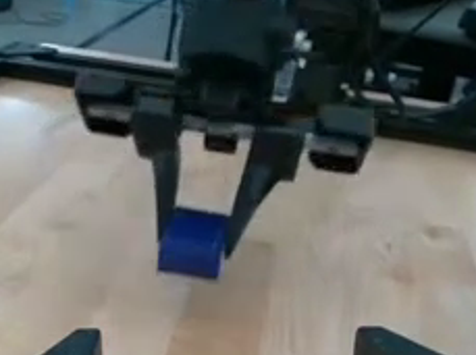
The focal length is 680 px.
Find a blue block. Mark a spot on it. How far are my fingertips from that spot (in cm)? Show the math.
Where the fingertips would meet: at (225, 351), depth ≈ 11.0 cm
Blue block: at (192, 243), depth ≈ 37.3 cm
Ahead = object depth − fingertip depth = 37.3 − 11.0 = 26.3 cm
Right of the fingertips ≈ 0.6 cm
Down from the fingertips ≈ -1.3 cm
Total distance = √(ahead² + right² + down²) = √(26.3² + 0.6² + (-1.3)²) = 26.3 cm
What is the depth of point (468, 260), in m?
0.487
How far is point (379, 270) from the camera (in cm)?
46.4
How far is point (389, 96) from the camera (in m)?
0.781
